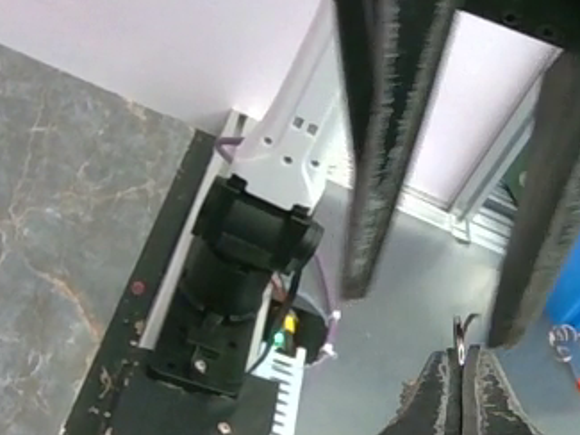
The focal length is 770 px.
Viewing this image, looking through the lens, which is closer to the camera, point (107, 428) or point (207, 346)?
point (107, 428)

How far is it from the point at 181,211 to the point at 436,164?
12.73 inches

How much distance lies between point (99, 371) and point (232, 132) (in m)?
0.378

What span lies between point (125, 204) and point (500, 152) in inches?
16.53

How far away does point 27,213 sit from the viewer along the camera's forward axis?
0.687m

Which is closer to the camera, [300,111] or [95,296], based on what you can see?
[300,111]

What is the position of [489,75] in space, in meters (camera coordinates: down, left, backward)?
(-0.160, -0.223, -0.850)

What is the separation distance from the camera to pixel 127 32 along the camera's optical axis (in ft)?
2.870

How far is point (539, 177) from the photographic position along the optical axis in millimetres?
153

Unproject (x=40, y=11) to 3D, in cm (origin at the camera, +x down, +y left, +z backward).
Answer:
(-20.7, 24.4, -87.3)

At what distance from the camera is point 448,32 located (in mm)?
128

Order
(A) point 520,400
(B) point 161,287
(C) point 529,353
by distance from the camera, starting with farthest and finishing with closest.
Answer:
1. (C) point 529,353
2. (A) point 520,400
3. (B) point 161,287

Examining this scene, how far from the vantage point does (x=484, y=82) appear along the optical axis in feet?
2.803

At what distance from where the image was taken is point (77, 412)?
1.837ft

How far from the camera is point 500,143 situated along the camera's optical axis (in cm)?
88.4

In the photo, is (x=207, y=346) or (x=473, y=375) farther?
(x=207, y=346)

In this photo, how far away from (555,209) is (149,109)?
759 millimetres

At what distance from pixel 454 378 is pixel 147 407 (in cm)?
48.6

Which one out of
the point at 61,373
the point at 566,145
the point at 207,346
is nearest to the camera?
the point at 566,145

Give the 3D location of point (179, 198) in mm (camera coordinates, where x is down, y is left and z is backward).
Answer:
(-17, 99, -773)

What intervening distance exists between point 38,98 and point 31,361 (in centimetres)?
31.3

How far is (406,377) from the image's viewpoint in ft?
2.291

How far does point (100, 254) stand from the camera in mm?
681
